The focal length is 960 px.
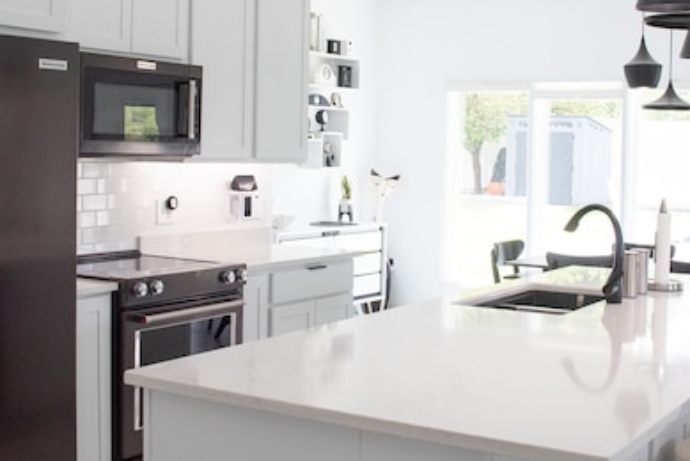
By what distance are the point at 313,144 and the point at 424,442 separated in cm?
563

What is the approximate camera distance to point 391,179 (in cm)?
856

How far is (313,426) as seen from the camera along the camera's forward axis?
203cm

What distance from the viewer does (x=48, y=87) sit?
3.36 metres

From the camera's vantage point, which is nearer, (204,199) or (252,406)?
(252,406)

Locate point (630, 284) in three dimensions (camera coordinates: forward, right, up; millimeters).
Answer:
(3526, 1045, -197)

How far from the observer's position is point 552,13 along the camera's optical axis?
7.97 metres

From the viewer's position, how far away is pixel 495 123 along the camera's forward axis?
845cm

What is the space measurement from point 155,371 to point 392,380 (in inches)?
21.9

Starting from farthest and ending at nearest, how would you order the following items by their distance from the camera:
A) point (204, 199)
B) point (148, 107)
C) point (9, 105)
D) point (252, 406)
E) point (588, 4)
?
point (588, 4) → point (204, 199) → point (148, 107) → point (9, 105) → point (252, 406)

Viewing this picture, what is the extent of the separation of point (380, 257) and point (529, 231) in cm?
131

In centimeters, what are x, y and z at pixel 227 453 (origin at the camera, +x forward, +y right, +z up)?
(217, -26, -49)

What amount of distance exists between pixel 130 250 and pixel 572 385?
2.80 meters

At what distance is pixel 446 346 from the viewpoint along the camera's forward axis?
8.39ft

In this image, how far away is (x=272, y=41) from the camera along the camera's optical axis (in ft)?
15.7

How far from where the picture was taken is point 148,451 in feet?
7.63

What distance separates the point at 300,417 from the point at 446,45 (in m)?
6.89

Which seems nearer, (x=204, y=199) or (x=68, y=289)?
(x=68, y=289)

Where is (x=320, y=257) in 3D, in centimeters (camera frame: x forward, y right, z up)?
(482, -12, -14)

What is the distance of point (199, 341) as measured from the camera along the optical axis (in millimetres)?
4079

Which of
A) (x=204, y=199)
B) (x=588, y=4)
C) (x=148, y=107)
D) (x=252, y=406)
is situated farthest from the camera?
(x=588, y=4)

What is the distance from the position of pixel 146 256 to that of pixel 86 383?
95 centimetres

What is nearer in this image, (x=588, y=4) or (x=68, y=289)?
(x=68, y=289)
